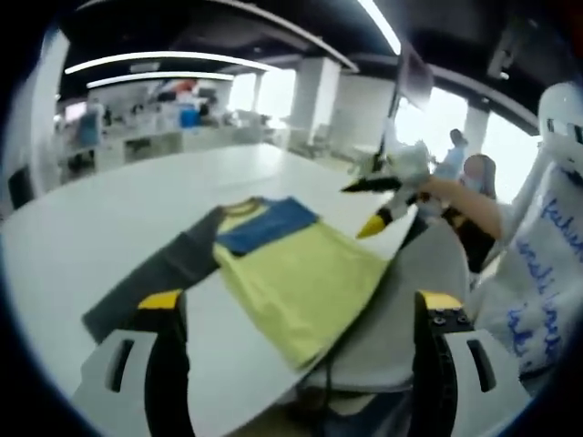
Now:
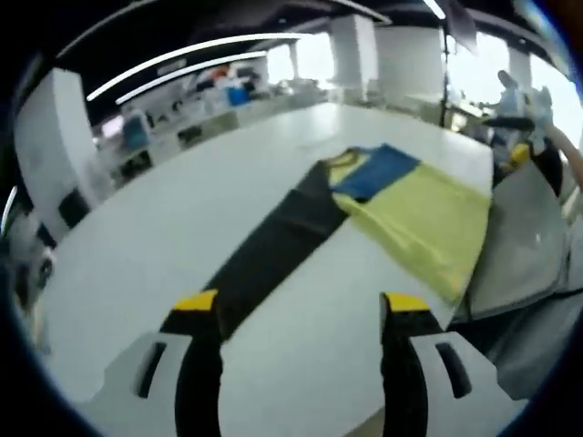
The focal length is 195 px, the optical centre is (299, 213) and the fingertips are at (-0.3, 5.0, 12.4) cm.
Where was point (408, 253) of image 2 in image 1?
[260, 313]
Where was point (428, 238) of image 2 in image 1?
[290, 301]
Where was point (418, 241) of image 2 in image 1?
[274, 303]
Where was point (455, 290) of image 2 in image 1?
[303, 355]
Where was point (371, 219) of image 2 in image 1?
[235, 275]
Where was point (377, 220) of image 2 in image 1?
[241, 277]
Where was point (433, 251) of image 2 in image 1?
[286, 314]
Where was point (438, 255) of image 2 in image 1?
[293, 318]
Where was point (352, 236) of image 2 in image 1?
[217, 287]
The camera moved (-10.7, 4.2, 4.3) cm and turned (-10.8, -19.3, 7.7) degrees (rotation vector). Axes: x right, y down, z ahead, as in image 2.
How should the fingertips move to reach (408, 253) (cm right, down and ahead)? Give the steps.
In image 1: (260, 313)
Lens distortion: too large to triangulate
Depth ≈ 25.1 cm
Right of the camera ≈ 16.1 cm
Down from the camera ≈ 6.0 cm
From the fingertips = (right, down, depth) - fingertips = (16.1, 6.0, 25.1) - (-0.3, 5.0, 12.4) = (16.4, 1.0, 12.7) cm
Would the fingertips close on that exact spot? no
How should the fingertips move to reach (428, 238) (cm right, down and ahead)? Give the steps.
In image 1: (290, 301)
Lens distortion: too large to triangulate
Depth ≈ 27.0 cm
Right of the camera ≈ 21.5 cm
Down from the camera ≈ 4.3 cm
From the fingertips = (right, down, depth) - fingertips = (21.5, 4.3, 27.0) - (-0.3, 5.0, 12.4) = (21.8, -0.7, 14.6) cm
Would the fingertips close on that exact spot? no
